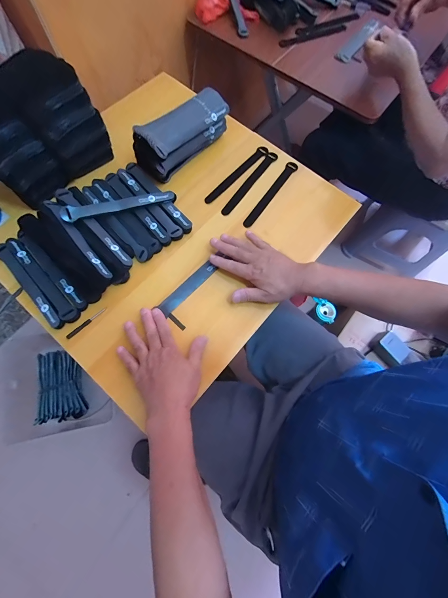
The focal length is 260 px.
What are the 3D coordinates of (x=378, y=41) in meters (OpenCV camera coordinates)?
(0.324, -0.540, 0.540)

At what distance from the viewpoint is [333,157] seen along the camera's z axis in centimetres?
72.9

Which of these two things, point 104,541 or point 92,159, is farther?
point 104,541

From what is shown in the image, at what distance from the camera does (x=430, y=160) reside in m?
0.546

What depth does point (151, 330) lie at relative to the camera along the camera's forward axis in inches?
16.93

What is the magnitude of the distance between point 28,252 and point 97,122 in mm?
269

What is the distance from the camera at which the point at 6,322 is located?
0.967 m

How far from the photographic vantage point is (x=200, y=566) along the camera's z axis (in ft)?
0.895

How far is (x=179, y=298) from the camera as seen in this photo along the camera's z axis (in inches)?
18.61

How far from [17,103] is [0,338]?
0.859 metres

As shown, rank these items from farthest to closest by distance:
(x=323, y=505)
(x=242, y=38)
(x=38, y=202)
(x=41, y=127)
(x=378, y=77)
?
1. (x=242, y=38)
2. (x=378, y=77)
3. (x=38, y=202)
4. (x=41, y=127)
5. (x=323, y=505)

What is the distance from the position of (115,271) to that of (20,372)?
2.069 ft

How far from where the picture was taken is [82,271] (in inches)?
16.02

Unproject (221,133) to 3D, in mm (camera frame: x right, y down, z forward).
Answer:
(-6, -361, 563)

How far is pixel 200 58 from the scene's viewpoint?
0.886m

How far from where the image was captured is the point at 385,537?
0.663 feet

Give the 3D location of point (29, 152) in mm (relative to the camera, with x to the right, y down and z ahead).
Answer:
(-318, -240, 422)

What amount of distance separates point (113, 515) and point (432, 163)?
1.279 meters

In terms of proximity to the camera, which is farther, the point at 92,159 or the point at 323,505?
the point at 92,159

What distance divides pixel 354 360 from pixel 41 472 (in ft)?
3.109

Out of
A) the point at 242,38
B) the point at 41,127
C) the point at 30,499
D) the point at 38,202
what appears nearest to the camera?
the point at 41,127

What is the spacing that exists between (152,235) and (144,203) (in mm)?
64

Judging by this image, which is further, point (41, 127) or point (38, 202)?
point (38, 202)
